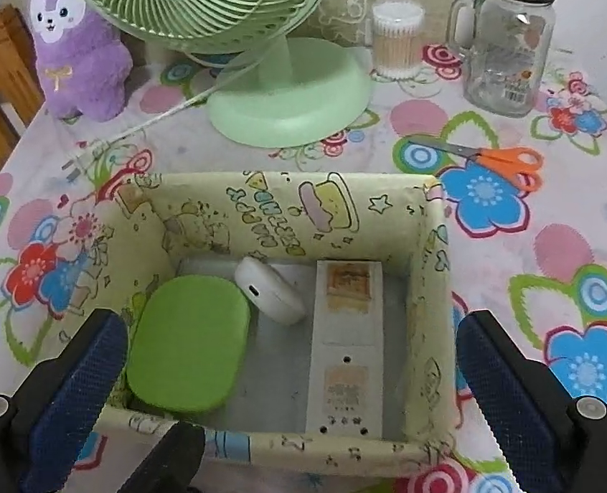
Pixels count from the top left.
1. which one closer to camera, the surface at 308,270 or the surface at 99,108?
the surface at 308,270
2. From this vantage point, how far off is the surface at 73,189?
414 millimeters
3. Camera distance of the surface at 137,336?
268 millimeters
4. Straight-line distance, the surface at 50,456 to the surface at 73,189?
406 millimeters
